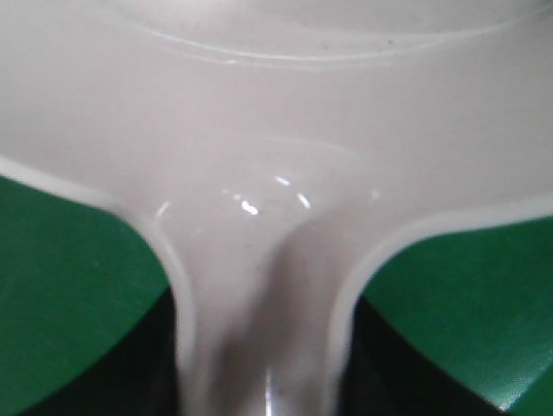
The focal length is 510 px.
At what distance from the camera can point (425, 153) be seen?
0.365ft

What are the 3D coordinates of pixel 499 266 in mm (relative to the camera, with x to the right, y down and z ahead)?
(72, 19, 171)

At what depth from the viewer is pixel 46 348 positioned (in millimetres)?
213

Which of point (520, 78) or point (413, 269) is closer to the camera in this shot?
point (520, 78)

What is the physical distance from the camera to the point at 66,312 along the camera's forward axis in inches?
7.95

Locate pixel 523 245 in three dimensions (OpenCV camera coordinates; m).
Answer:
(0.078, 0.012, 0.166)

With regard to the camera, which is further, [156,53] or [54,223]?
[54,223]

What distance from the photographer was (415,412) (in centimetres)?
7.1

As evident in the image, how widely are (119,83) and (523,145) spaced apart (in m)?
0.09

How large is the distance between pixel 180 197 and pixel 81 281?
0.10m

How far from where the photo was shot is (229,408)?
0.354 feet

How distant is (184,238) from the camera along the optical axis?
10.3 centimetres

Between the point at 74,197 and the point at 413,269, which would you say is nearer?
the point at 74,197

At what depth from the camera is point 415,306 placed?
182 mm

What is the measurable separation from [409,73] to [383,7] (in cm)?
1.8

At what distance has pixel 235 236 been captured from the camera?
104mm

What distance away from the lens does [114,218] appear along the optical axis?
0.18 m

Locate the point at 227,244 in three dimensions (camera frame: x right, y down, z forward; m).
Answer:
(-0.010, 0.007, 0.103)

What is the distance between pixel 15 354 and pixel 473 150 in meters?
0.20

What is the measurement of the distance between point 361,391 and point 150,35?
0.317ft

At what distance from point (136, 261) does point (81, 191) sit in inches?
3.28

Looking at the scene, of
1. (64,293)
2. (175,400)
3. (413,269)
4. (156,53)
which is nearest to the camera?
(175,400)

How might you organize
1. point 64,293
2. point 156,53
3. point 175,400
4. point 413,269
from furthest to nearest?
1. point 64,293
2. point 413,269
3. point 156,53
4. point 175,400
